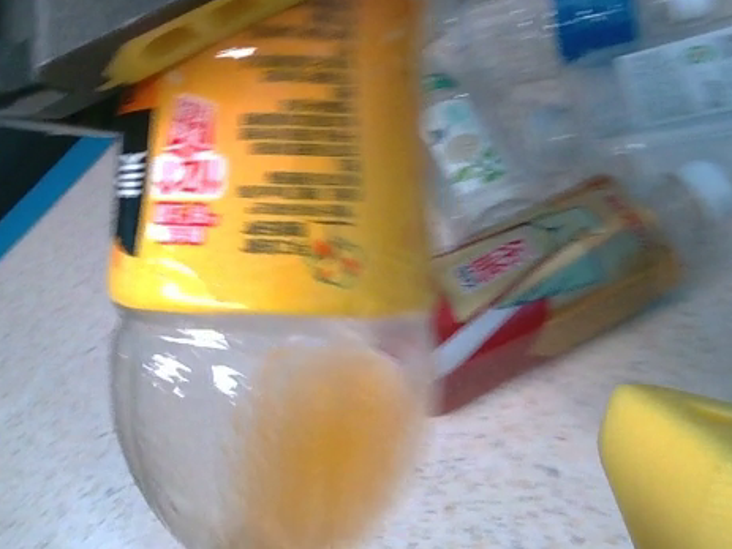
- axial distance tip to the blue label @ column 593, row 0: 329 mm.
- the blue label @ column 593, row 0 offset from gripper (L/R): 192 mm right.
